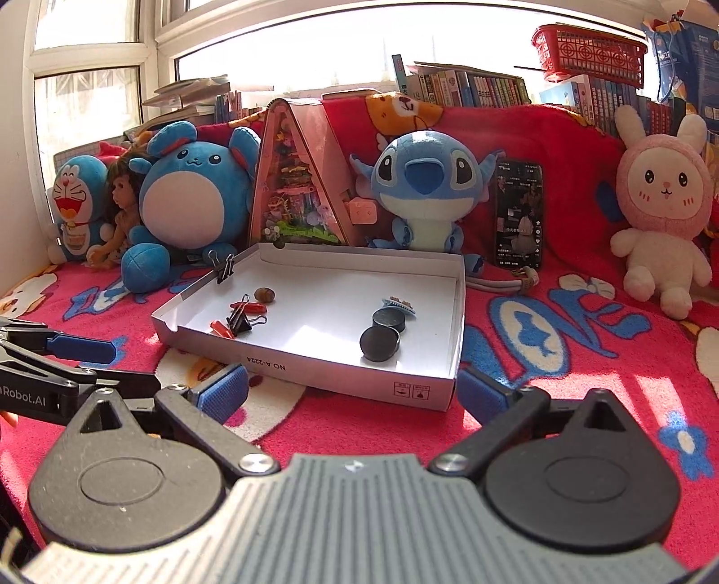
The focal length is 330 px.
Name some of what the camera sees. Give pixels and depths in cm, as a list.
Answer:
- red basket (589, 52): 33.9 cm
- phone (519, 214): 43.6 cm
- brown nut (264, 294): 37.5 cm
- shallow white cardboard tray (342, 375): 24.3 cm
- black binder clip (241, 320): 32.7 cm
- small blue hair clip (399, 303): 34.4 cm

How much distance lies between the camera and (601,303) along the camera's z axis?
1.075ft

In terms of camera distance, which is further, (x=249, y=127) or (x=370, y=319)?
(x=249, y=127)

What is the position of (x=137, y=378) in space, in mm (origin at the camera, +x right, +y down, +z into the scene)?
(-126, 53, 158)

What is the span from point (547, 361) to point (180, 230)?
50.9 cm

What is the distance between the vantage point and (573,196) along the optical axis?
413 millimetres

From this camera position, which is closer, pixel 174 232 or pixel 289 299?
pixel 289 299

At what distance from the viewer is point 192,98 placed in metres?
0.570

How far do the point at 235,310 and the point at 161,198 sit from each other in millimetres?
251

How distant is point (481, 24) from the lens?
0.511m

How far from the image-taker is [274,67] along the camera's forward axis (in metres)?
0.692

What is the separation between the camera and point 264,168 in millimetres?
438

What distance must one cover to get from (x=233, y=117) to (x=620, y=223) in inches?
26.71

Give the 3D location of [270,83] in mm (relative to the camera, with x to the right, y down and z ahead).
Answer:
(-211, -507, 711)

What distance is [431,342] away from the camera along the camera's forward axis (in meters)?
0.306

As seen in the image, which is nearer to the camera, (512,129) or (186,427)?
(186,427)

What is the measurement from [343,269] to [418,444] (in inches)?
11.13

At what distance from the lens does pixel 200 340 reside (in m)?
0.282
